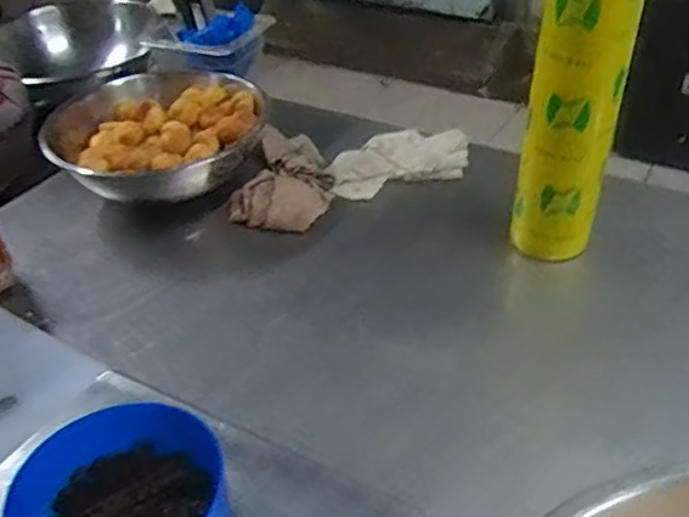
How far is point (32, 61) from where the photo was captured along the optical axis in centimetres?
132.3

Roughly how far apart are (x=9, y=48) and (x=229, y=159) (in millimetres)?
609

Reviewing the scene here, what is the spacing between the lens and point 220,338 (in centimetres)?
76.3

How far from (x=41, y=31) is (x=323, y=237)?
2.453ft

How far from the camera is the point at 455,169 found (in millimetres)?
993

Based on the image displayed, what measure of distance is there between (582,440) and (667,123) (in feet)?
6.316

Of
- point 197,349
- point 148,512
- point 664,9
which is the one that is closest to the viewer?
point 148,512

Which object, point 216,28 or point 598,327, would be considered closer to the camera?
point 598,327

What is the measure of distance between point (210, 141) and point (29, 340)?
12.69 inches

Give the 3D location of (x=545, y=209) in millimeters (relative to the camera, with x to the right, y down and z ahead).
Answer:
(223, -54, 813)

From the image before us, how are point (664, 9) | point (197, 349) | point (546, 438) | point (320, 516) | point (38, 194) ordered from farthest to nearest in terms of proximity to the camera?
point (664, 9) > point (38, 194) > point (197, 349) > point (546, 438) > point (320, 516)

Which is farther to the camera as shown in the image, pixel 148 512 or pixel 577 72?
pixel 577 72

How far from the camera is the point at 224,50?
3.296ft

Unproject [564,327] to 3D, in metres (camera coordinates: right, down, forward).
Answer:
(0.234, 0.073, 0.780)

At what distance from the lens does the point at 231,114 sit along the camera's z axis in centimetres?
96.8

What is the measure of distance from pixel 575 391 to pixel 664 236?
25.2 centimetres

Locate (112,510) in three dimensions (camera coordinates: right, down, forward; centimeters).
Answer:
(-13.9, 15.1, 45.2)

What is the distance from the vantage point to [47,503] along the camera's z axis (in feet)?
1.576

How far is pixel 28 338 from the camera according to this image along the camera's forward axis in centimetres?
76.1

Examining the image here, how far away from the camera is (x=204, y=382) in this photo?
715mm

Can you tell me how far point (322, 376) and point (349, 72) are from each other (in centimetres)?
229.5

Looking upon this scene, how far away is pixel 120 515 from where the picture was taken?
0.449 m

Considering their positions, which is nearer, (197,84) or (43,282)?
(43,282)
